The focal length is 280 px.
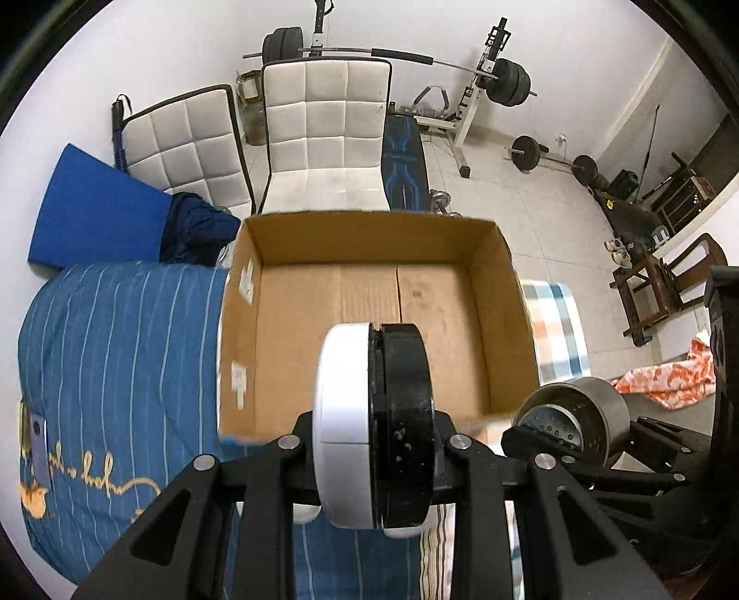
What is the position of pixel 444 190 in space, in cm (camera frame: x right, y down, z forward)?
(44.9, -75.9, 157.2)

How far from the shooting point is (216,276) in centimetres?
40.1

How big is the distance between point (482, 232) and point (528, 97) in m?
2.190

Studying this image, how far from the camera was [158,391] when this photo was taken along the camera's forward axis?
31.8cm

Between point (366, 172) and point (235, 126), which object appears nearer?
point (235, 126)

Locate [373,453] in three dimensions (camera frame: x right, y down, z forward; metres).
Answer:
(0.001, 0.037, 0.069)

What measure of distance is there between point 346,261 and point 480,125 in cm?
222.3

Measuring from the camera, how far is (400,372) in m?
0.081

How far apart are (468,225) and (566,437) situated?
12.35 inches

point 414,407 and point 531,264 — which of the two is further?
point 531,264

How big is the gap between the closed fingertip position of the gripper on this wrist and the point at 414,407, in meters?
0.059

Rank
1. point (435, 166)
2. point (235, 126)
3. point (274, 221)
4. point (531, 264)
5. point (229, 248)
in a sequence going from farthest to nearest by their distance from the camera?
point (435, 166)
point (531, 264)
point (229, 248)
point (235, 126)
point (274, 221)

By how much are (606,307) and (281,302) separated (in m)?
2.035

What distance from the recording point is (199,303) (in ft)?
1.243

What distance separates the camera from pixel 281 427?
1.077 ft

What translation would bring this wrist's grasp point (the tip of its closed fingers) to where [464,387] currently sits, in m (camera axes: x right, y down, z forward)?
(0.132, 0.068, 0.244)

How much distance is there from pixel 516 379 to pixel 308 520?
31.8cm

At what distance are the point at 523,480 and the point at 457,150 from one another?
2.129m

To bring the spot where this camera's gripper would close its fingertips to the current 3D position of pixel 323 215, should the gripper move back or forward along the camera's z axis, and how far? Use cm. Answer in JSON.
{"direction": "forward", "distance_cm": 20.1}

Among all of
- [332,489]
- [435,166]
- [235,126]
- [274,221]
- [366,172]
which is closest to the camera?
[332,489]

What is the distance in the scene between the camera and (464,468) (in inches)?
2.82

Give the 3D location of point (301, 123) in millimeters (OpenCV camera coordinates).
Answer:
(-227, -628, 759)

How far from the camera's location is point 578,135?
65.40 inches

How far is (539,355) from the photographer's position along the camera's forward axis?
41.1 centimetres

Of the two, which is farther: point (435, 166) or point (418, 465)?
point (435, 166)

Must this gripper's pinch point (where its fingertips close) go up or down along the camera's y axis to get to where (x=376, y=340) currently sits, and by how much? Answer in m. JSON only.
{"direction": "up", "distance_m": 0.026}

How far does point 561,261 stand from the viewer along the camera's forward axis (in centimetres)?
151.1
